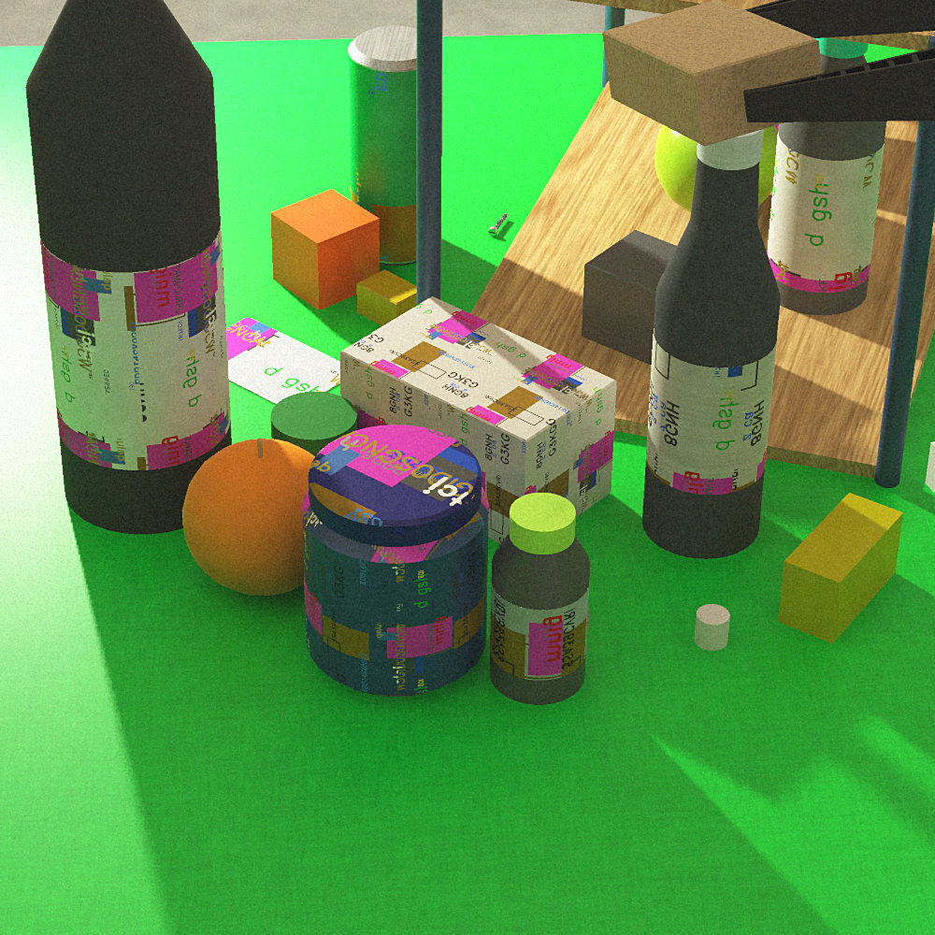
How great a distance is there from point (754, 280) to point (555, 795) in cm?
26.2

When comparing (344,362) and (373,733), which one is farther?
(344,362)

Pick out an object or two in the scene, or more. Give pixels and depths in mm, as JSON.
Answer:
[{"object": "block", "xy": [323, 248], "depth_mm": 1489}, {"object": "bottle", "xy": [712, 366], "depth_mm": 1254}]

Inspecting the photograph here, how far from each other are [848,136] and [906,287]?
156 mm

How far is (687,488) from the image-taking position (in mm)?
1298

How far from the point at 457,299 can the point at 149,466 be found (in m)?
0.28

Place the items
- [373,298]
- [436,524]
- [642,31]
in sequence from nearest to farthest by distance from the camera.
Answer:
[642,31] < [436,524] < [373,298]

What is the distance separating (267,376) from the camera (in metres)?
1.45

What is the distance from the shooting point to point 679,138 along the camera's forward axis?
154.7cm

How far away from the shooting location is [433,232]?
4.497 ft

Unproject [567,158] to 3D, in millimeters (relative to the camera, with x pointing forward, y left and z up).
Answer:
(1644, -62, 194)

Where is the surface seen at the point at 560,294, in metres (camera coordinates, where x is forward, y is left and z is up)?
(1.511, -0.054, 0.100)

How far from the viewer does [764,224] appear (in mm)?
1578

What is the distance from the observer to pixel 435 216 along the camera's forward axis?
4.481ft

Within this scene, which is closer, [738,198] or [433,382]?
[738,198]

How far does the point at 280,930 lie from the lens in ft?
3.63

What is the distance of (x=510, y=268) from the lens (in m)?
1.53

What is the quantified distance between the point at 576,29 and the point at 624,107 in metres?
1.85
